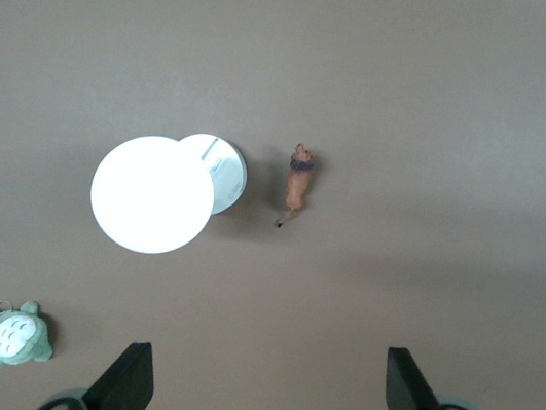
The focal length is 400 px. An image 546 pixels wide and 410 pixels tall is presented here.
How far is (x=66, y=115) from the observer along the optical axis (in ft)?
2.055

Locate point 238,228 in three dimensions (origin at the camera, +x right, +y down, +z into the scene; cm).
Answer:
(-5.4, 3.7, 62.7)

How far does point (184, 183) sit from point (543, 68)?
54.1cm

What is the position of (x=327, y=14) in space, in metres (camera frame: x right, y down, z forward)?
(0.079, -0.275, 0.581)

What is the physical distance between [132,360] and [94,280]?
57.6cm

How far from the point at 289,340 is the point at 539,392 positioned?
0.421m

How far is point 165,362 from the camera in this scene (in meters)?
0.661

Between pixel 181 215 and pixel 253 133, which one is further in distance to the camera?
pixel 253 133

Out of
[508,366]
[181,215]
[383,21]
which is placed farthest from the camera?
[508,366]

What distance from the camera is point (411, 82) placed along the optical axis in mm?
582

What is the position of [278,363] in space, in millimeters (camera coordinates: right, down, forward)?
(9, 260, 646)

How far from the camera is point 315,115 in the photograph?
59.8cm

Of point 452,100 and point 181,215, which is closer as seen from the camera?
point 181,215

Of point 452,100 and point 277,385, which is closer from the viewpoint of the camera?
point 452,100

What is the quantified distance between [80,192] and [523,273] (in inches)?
27.87

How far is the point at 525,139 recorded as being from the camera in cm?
57.7

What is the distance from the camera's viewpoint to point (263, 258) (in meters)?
0.629

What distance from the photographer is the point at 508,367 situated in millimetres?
617

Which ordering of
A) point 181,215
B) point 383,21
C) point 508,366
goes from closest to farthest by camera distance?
1. point 181,215
2. point 383,21
3. point 508,366

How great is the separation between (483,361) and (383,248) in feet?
0.833

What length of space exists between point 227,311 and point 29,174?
0.378 meters

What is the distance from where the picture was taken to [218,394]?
0.660 m

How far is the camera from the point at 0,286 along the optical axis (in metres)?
0.667
